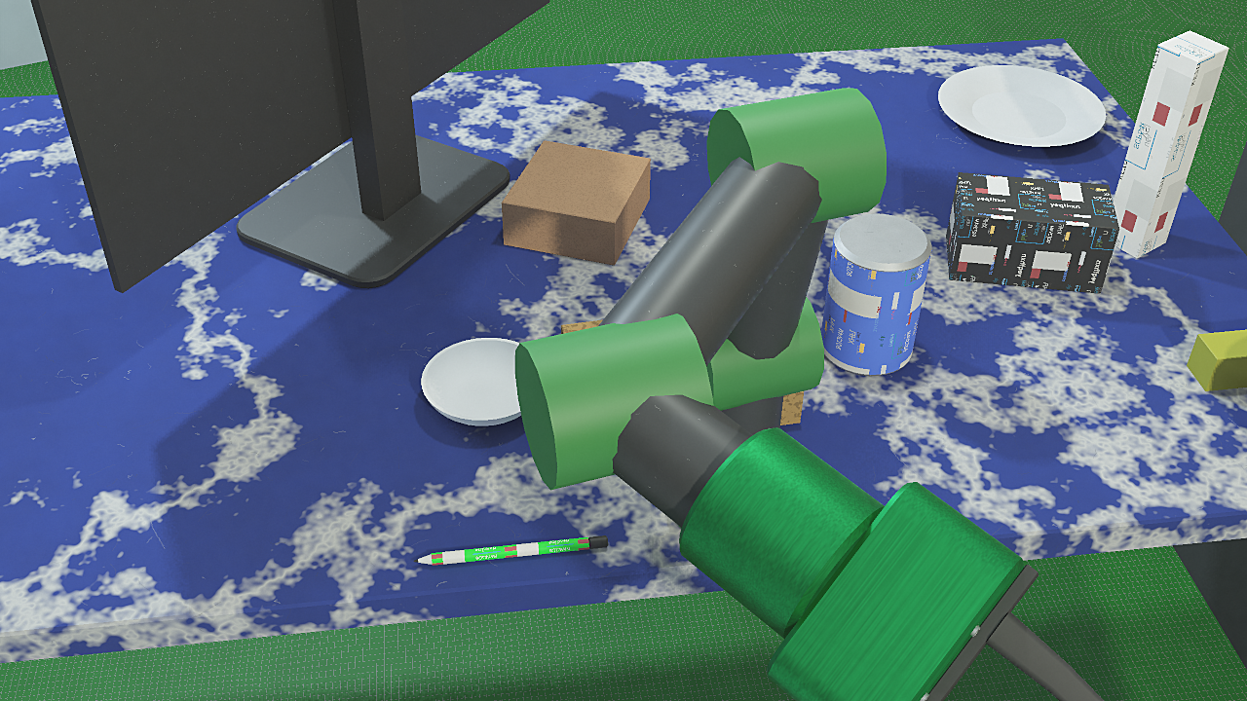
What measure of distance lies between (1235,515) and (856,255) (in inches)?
12.81

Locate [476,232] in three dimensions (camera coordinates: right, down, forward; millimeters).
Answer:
(-132, -107, 1215)

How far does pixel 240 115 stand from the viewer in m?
1.041

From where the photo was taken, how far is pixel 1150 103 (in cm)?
112.0

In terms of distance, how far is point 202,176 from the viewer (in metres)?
1.027

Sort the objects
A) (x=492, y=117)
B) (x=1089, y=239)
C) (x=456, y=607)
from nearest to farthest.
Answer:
(x=456, y=607) < (x=1089, y=239) < (x=492, y=117)

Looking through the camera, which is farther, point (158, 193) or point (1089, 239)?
point (1089, 239)

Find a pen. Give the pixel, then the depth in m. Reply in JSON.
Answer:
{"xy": [514, 550], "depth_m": 0.911}

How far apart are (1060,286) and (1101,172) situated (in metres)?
0.210

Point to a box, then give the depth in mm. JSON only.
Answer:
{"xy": [1031, 233], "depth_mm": 1123}

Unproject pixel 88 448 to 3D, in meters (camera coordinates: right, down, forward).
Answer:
(-0.396, 0.072, 0.994)

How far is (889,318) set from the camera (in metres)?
1.025

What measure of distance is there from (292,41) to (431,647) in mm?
953

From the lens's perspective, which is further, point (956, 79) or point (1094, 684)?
point (1094, 684)

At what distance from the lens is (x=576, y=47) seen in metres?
3.089

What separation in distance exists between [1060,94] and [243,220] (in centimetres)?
83.4

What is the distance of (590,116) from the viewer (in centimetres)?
137.7

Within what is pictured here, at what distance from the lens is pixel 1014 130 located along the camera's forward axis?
135.4cm

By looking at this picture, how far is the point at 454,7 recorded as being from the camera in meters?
1.239
